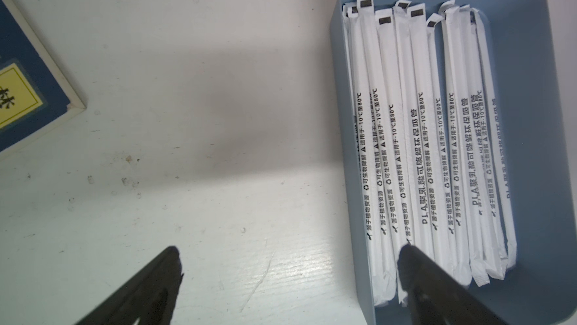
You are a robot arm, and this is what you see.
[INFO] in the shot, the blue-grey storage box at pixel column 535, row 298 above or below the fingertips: below
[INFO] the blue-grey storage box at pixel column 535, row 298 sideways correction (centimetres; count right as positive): 20.9
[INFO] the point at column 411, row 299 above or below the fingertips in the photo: below
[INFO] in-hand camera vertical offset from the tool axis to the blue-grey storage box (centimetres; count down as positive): 11.9
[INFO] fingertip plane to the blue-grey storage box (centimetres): 4.7
